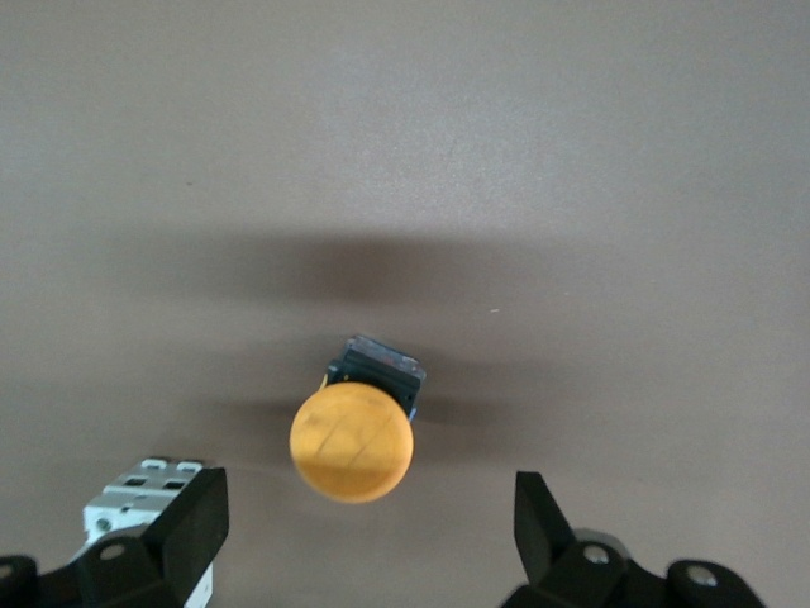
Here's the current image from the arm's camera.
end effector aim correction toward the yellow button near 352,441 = Left by 0.01 meters, then up by 0.02 meters.
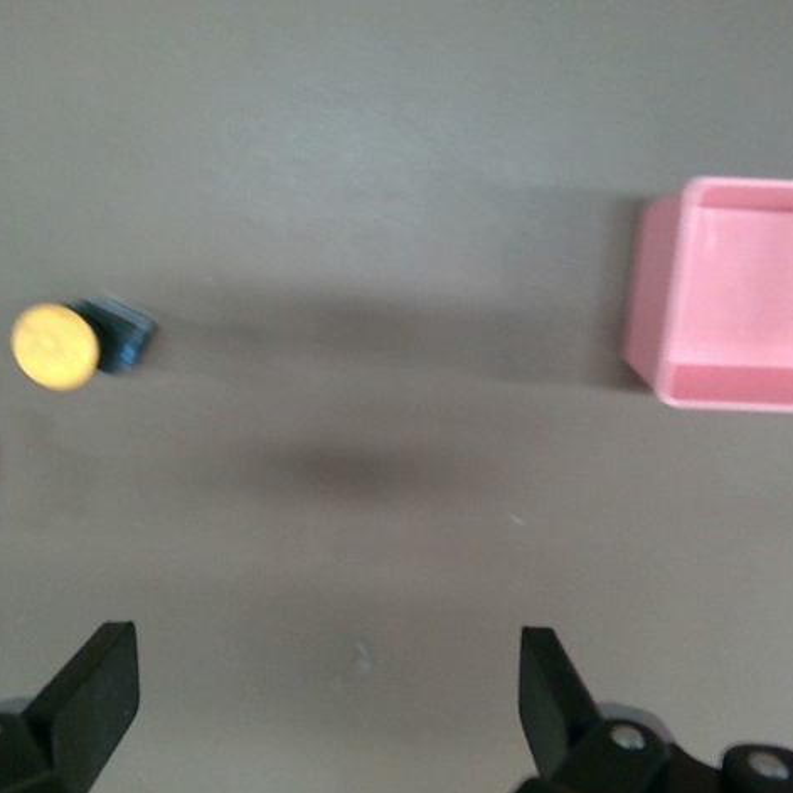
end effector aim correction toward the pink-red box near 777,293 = Right by 0.25 meters, then up by 0.10 meters.
